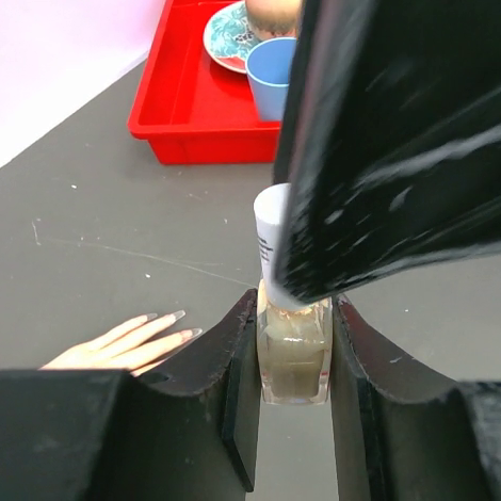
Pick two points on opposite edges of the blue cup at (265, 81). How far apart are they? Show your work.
True size ≈ 9.2 cm
Opposite edges: (259, 117), (273, 39)
Size in the image = sqrt((273 - 259)^2 + (117 - 39)^2) = 79 px
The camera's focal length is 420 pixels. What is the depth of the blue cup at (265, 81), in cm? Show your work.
Depth = focal length * true size / size in the image = 420 * 9.2 / 79 = 48.9 cm
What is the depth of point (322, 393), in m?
0.123
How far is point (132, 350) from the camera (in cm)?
40.8
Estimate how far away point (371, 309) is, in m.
0.452
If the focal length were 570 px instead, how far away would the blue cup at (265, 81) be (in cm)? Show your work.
Depth = focal length * true size / size in the image = 570 * 9.2 / 79 = 66.4 cm
